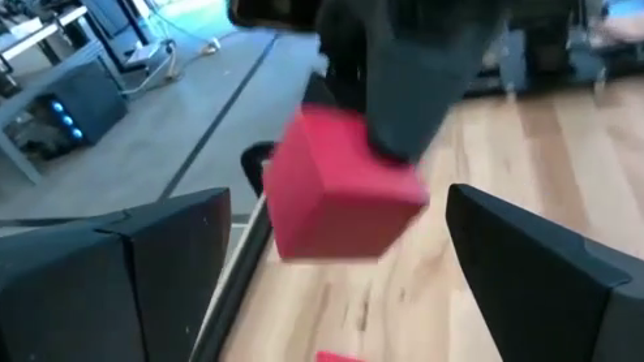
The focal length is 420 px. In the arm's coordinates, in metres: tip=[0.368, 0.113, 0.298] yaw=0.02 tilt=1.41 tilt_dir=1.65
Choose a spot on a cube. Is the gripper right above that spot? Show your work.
Cube: at (342, 186)
Where the gripper would land: (337, 205)
Error right in the picture ≈ 0.005 m
Error up in the picture ≈ -0.010 m, after correcting for the viewing angle (in raw pixels, the point is above the landing spot)
Picture right, in the arm's axes = (cos(yaw), sin(yaw)) = (cos(0.02), sin(0.02)) = (1.000, 0.020)
Picture up, in the arm's axes = (-sin(yaw), cos(yaw)) = (-0.020, 1.000)
Move = error right × picture right + error up × picture up = 0.005 × (1.000, 0.020) + (-0.010) × (-0.020, 1.000) = (0.005, -0.010) m
Goal = tip + move = (0.368, 0.113) + (0.005, -0.010) = (0.373, 0.103) m
Length of the move = √(0.005² + (-0.010)²) = 0.011 m
Lined up (within 0.02 m)? 0.011 < 0.02, so yes
